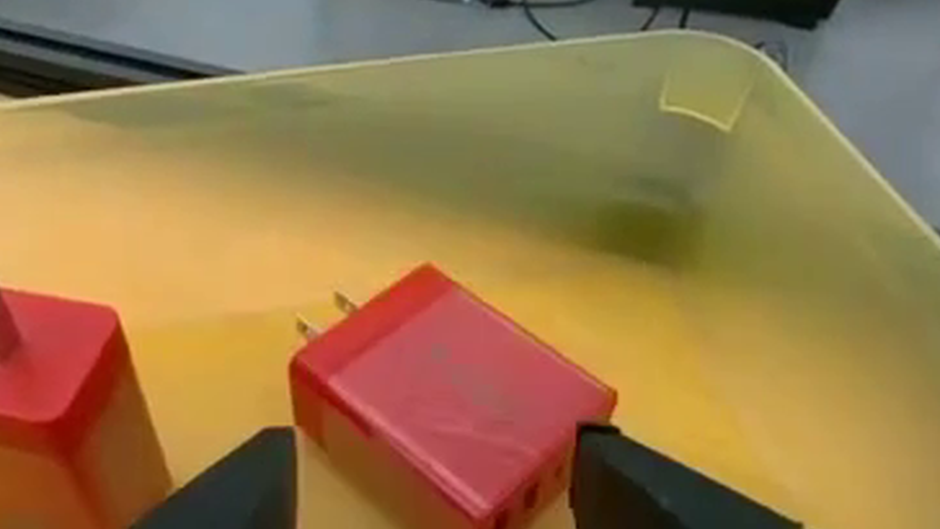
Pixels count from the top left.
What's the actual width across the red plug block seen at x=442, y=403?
Looks like 6.0 centimeters.

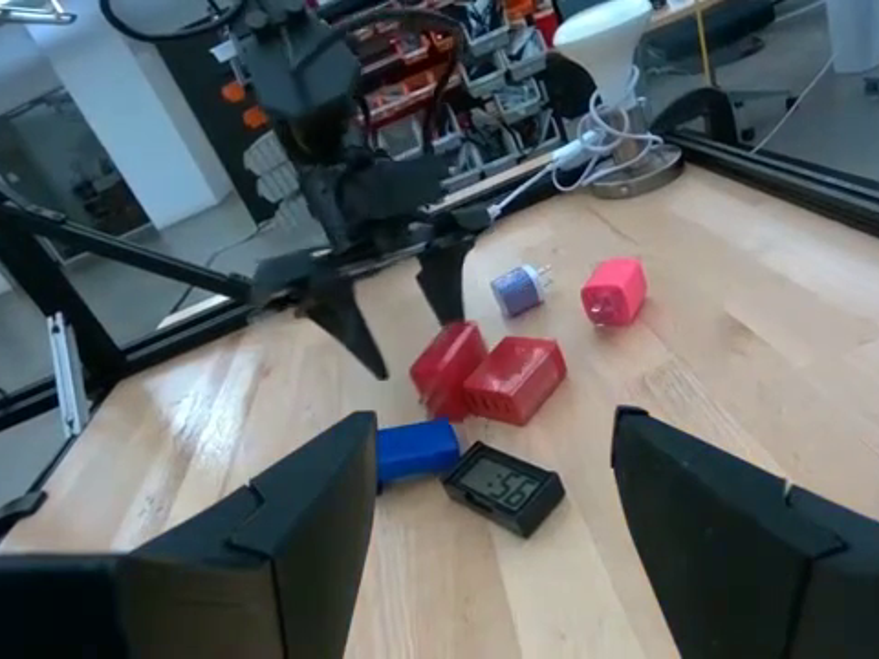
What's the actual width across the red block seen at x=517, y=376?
Looks like 6.6 centimeters.

